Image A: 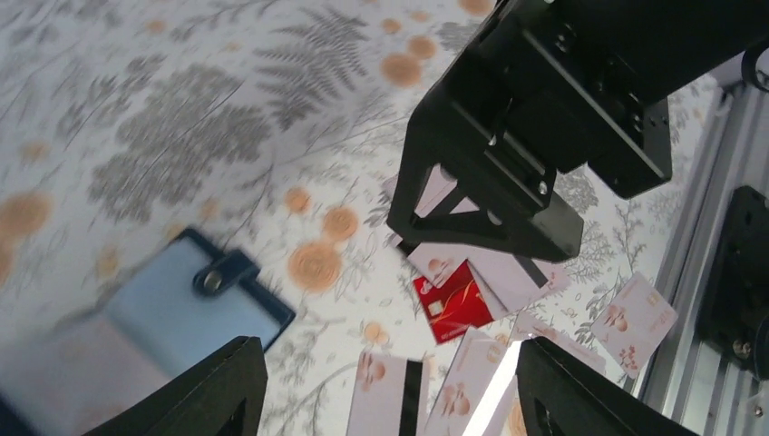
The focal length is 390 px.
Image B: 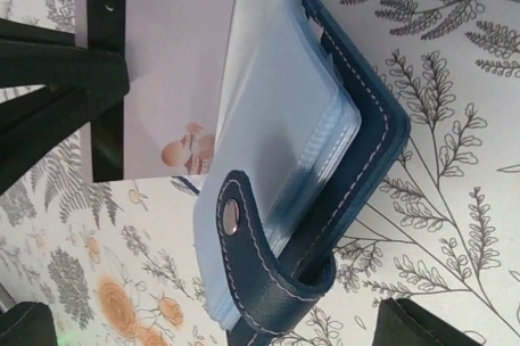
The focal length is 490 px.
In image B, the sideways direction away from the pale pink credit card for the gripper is right.
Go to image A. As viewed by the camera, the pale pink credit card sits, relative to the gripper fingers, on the right.
